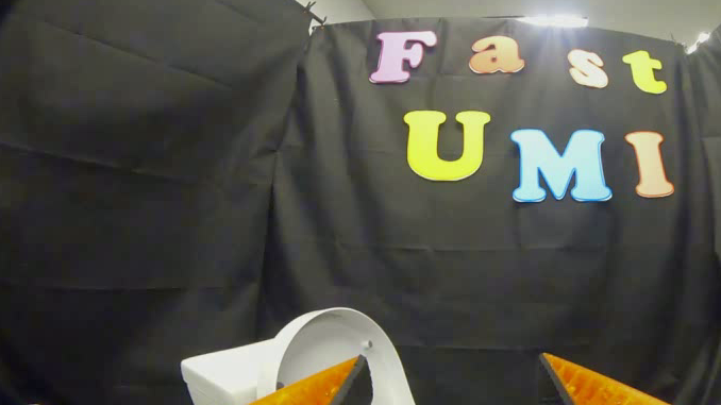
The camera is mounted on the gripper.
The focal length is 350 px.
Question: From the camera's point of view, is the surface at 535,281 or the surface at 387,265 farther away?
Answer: the surface at 387,265

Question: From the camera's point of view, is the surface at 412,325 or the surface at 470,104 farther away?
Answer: the surface at 470,104

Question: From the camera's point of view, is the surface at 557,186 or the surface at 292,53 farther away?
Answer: the surface at 292,53

